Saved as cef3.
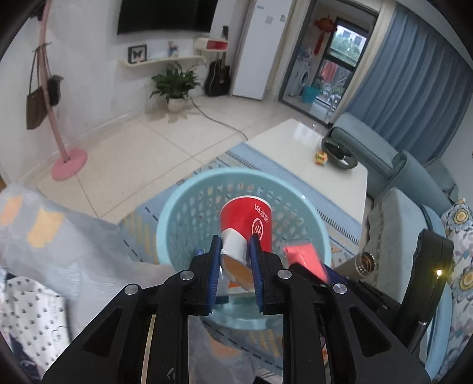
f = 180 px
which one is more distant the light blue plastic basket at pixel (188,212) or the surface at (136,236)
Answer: The surface at (136,236)
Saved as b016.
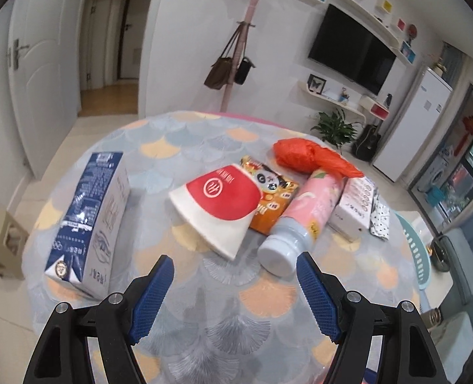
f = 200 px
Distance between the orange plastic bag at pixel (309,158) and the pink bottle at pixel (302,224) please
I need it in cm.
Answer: 12 cm
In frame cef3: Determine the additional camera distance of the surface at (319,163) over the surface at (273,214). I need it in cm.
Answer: 51 cm
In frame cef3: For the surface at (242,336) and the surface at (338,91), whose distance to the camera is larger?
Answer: The surface at (338,91)
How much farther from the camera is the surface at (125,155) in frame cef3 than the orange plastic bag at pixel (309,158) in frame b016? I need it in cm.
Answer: 89 cm
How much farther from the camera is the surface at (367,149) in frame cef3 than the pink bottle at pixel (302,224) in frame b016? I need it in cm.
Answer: 104 cm
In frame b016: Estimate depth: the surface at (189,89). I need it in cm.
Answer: 154 cm
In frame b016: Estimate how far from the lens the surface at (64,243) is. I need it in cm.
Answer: 10 cm
